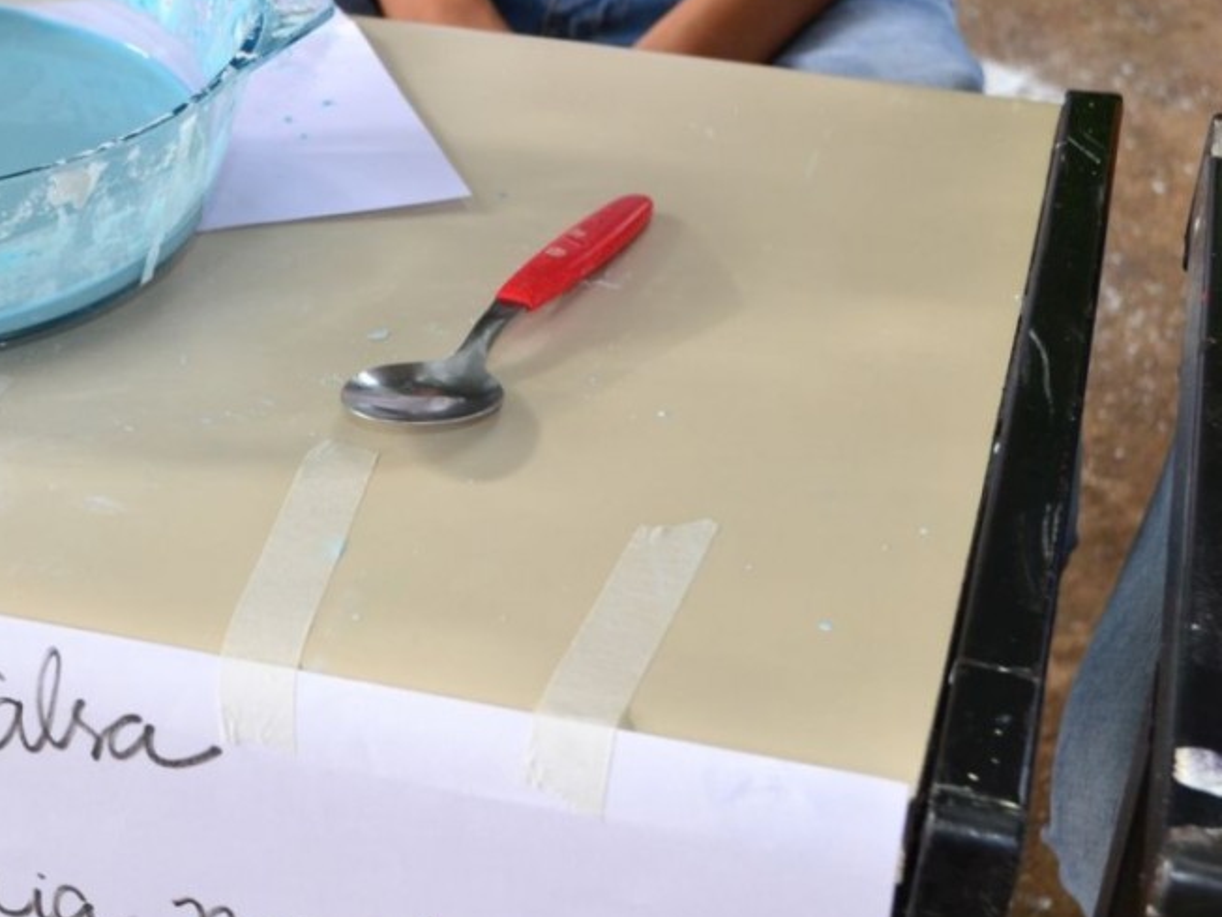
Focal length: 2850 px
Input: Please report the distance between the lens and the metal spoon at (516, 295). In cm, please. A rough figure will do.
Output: 82
